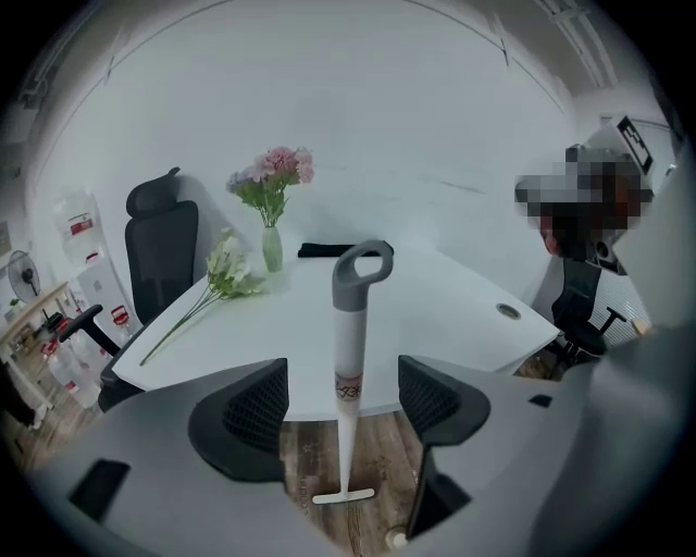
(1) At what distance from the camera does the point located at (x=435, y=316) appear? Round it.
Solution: approximately 31cm
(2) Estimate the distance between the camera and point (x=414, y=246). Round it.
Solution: approximately 74cm
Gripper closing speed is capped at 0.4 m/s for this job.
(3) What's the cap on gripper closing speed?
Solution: It's capped at 0.4 m/s.
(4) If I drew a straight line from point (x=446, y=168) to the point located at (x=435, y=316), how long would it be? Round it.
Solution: approximately 68cm
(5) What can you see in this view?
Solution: A white table with flowers in a vase, a loose flower stem, a dark folded item, a white and grey handled tool between the gripper jaws, black office chairs, a fan and water bottles.
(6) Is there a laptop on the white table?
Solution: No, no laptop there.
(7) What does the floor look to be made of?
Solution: Wood or wood-look planks.
